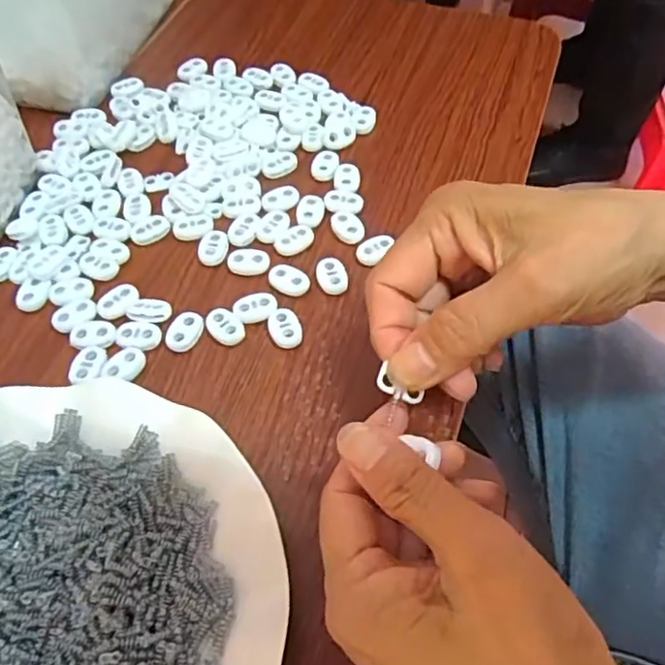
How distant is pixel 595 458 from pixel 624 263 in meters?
0.225

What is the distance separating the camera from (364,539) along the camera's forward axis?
20.5cm

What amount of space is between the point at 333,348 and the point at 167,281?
101 mm

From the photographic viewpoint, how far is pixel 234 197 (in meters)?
0.359

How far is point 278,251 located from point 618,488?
0.845ft

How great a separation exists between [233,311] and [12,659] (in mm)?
171

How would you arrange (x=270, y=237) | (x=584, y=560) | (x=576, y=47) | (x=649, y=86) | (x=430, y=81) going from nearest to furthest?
(x=270, y=237) < (x=584, y=560) < (x=430, y=81) < (x=649, y=86) < (x=576, y=47)

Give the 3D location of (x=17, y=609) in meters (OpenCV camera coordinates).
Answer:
(-0.115, 0.101, 0.225)

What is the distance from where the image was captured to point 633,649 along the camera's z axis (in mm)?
340

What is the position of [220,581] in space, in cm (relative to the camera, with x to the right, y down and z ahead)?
(-4.2, 9.4, 23.2)

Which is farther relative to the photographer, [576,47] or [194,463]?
[576,47]

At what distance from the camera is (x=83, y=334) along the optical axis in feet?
1.012

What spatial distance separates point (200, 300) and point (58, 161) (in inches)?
5.66

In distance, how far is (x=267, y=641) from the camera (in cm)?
21.6

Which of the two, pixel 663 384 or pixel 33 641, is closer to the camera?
pixel 33 641

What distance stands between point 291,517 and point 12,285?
0.659ft

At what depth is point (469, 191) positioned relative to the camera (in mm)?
232

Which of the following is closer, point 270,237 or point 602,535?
point 270,237

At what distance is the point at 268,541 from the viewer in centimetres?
23.5

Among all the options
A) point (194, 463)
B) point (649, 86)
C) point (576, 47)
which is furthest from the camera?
point (576, 47)

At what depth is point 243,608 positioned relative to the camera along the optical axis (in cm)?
22.5

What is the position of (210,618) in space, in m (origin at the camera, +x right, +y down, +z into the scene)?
(-0.044, 0.104, 0.224)

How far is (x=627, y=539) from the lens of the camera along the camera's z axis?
371 mm
